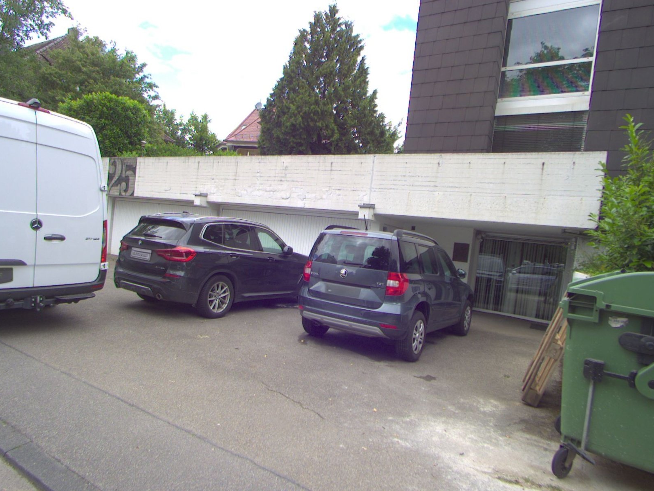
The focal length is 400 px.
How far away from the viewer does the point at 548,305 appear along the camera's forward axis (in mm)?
10248

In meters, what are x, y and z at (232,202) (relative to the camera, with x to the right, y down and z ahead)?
(-2.71, -1.19, 11.49)

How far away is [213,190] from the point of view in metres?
11.8

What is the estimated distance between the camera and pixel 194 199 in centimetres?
1207

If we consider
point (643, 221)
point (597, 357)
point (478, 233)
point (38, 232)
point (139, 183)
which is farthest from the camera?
point (139, 183)

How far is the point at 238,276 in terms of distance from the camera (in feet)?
22.9

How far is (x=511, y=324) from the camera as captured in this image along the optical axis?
9220mm

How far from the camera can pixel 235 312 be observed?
23.9 ft

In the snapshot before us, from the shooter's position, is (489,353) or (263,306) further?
(263,306)

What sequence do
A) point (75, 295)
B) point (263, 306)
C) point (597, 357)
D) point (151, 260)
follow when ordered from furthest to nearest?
1. point (263, 306)
2. point (151, 260)
3. point (75, 295)
4. point (597, 357)

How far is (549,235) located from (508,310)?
211cm

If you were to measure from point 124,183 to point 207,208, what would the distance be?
3590 mm

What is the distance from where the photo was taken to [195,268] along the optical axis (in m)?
6.14

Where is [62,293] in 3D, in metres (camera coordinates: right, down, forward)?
(-3.27, 0.57, 4.83)

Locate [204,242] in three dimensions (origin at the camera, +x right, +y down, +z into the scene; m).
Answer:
(-1.95, -0.05, 6.36)

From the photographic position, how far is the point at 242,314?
285 inches

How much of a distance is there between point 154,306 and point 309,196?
4.72 metres

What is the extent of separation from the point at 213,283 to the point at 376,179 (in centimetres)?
467

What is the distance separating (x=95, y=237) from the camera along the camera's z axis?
524 cm

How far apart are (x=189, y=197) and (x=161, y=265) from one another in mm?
6694

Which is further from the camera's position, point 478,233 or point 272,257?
point 478,233

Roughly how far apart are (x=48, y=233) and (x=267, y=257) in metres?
3.66

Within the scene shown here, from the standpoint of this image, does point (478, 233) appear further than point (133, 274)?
Yes
